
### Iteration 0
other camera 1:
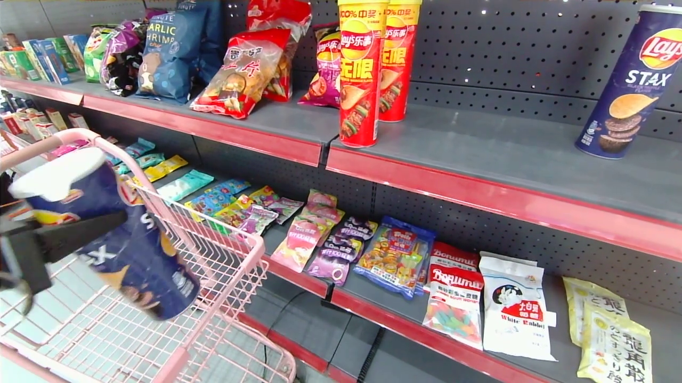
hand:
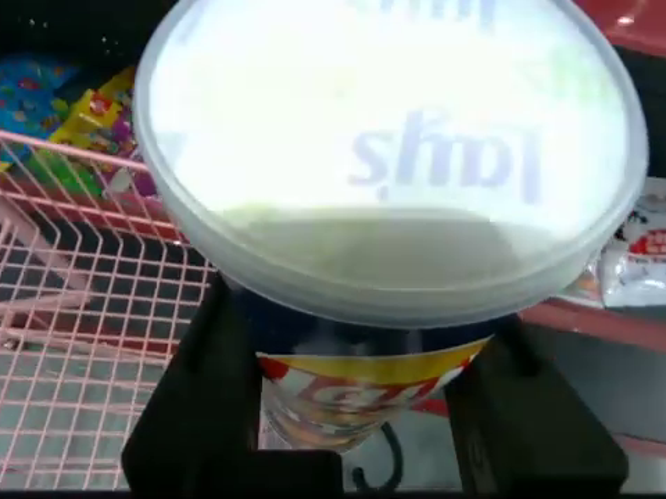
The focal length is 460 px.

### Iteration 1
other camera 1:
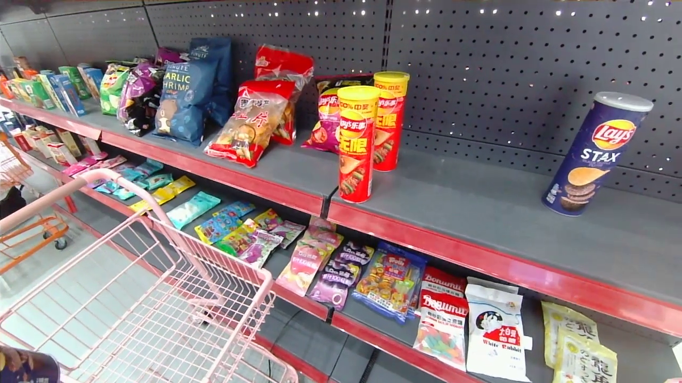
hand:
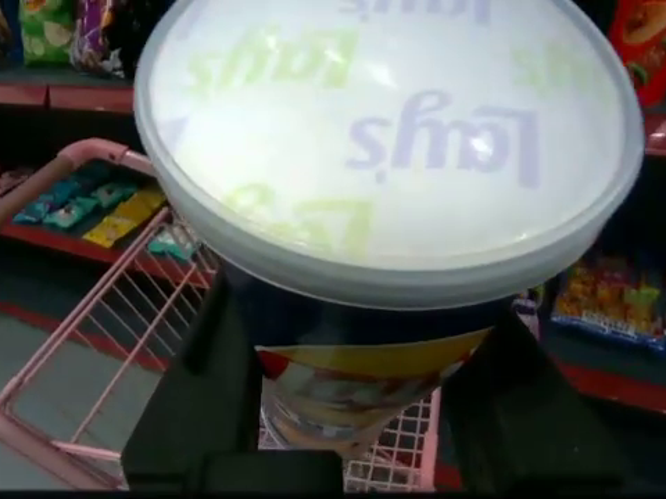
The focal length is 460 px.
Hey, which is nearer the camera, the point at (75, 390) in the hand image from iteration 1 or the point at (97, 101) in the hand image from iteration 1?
Going with the point at (97, 101) in the hand image from iteration 1.
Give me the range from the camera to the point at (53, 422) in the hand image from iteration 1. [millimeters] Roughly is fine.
It's about 1423 millimeters away.
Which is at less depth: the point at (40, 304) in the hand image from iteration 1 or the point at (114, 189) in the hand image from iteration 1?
That's the point at (114, 189) in the hand image from iteration 1.
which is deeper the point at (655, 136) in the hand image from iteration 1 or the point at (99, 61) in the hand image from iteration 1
The point at (99, 61) in the hand image from iteration 1 is the more distant one.
